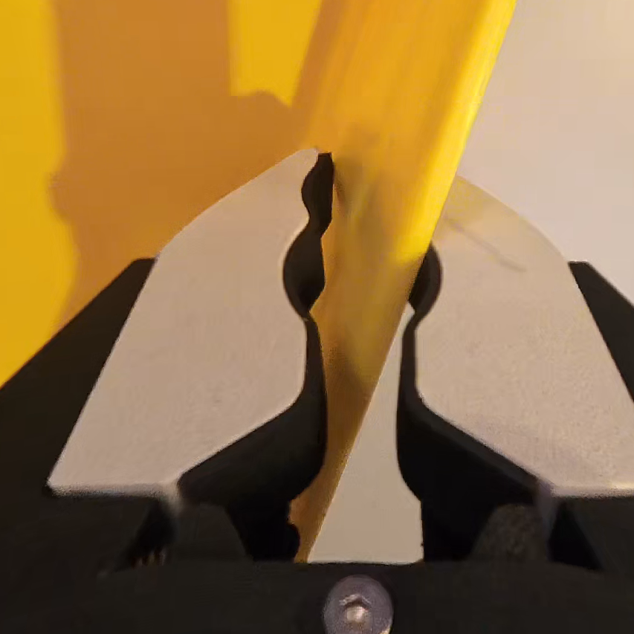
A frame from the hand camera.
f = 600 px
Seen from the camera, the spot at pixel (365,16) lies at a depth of 14.6 cm.
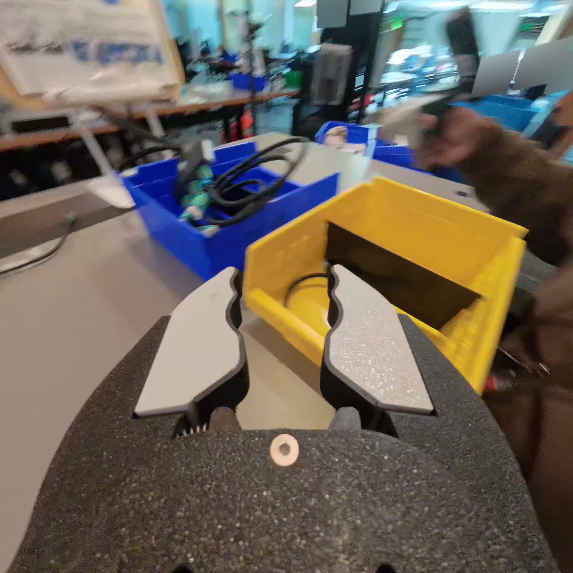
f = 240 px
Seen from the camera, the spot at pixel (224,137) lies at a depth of 238.3 cm.
